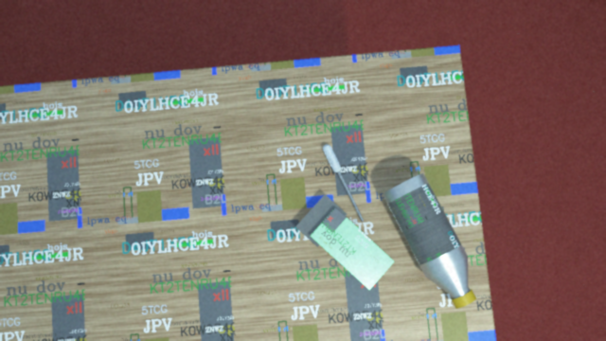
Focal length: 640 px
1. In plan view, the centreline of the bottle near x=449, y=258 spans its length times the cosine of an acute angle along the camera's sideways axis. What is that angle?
63 degrees
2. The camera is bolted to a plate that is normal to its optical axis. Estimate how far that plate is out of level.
8 degrees
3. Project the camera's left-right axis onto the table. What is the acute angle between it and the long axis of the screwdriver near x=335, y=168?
64 degrees
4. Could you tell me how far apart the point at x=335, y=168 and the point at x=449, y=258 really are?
0.19 m
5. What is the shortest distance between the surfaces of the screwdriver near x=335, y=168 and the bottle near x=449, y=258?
0.04 m
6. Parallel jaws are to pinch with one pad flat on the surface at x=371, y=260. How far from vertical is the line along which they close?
10 degrees
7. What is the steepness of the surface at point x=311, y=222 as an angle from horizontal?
0 degrees
